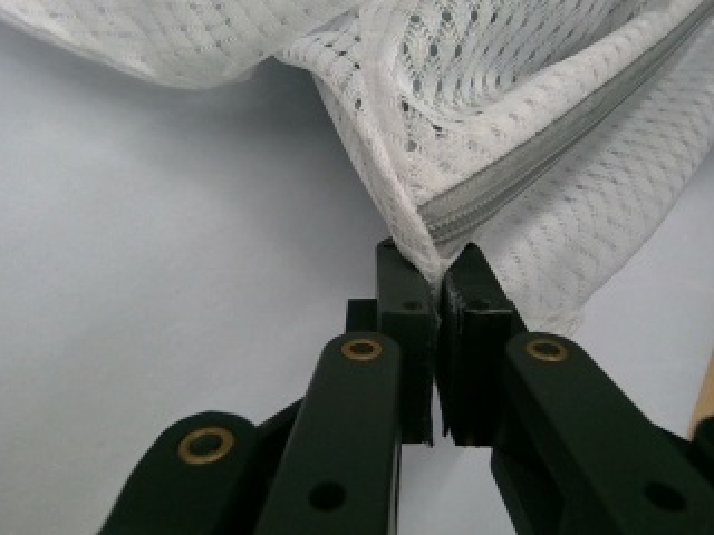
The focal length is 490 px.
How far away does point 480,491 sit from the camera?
149 mm

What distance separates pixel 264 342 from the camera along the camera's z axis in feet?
0.48

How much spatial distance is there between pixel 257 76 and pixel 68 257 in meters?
0.09

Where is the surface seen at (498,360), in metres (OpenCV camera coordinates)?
(0.024, 0.016, 0.081)

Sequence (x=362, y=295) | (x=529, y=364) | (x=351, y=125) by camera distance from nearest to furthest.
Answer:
1. (x=529, y=364)
2. (x=351, y=125)
3. (x=362, y=295)

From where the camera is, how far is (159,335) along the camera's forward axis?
13.7 centimetres

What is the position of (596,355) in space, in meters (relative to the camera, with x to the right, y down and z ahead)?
(0.092, 0.034, 0.181)

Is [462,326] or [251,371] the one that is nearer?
[462,326]

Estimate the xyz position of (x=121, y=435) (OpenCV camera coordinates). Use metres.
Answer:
(-0.061, 0.043, 0.126)

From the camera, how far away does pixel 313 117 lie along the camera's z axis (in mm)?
178

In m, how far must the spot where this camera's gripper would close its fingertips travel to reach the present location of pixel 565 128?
0.06

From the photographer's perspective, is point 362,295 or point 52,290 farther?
point 362,295

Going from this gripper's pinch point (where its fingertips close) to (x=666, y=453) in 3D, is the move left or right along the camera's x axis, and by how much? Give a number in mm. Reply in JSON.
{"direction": "right", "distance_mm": 20}

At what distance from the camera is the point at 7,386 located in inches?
4.84

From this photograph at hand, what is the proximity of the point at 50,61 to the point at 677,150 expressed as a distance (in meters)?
0.21

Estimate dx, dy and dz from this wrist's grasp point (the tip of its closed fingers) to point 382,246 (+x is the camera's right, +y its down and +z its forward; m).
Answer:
(-0.008, -0.007, 0.003)

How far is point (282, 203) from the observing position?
162 millimetres

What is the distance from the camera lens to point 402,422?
84 mm

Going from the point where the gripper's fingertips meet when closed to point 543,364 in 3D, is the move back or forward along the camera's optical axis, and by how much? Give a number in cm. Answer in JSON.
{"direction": "back", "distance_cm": 4.1}

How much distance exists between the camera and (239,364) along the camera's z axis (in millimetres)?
141

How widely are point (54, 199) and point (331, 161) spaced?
0.09m

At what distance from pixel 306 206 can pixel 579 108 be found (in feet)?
0.29

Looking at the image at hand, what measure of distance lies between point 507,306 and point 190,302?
0.317ft

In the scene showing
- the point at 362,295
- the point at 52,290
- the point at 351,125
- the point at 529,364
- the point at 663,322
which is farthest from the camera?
the point at 663,322

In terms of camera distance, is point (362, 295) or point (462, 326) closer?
point (462, 326)

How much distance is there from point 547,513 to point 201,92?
160mm

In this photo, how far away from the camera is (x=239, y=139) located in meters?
0.17
